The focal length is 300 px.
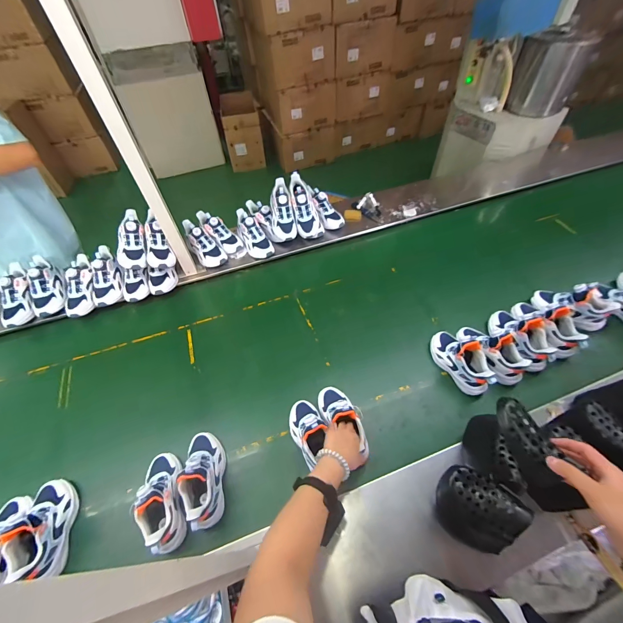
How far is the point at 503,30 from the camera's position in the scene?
1120 mm

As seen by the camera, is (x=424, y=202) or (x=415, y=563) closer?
(x=415, y=563)

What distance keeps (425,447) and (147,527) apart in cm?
63.2

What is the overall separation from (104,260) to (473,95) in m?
1.820

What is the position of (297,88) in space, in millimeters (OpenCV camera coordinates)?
(-108, -1713, 2331)

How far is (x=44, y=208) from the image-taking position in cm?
102.6

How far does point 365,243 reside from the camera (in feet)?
3.830

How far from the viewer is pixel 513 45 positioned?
121.2 centimetres

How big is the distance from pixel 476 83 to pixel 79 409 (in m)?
2.089

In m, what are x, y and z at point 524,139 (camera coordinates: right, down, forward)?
(1.040, -0.839, 1.479)

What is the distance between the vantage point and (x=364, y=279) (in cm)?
108.8

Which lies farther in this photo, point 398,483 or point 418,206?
point 418,206

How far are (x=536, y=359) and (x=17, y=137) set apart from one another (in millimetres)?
1558

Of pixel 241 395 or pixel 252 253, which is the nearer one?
pixel 241 395

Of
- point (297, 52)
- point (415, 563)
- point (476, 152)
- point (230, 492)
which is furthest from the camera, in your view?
point (297, 52)

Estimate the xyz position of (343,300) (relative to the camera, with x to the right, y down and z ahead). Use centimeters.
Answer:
(11.8, -3.7, 108.7)

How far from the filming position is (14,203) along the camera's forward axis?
0.936 meters

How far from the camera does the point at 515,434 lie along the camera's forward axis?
42.2 cm

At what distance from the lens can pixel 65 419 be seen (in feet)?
2.627

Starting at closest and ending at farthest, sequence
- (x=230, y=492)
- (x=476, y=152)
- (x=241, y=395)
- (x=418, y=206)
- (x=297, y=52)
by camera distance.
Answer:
1. (x=230, y=492)
2. (x=241, y=395)
3. (x=418, y=206)
4. (x=476, y=152)
5. (x=297, y=52)

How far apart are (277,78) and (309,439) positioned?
259.7cm

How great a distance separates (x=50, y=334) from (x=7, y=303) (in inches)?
5.78

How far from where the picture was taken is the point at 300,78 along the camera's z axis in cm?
228.2
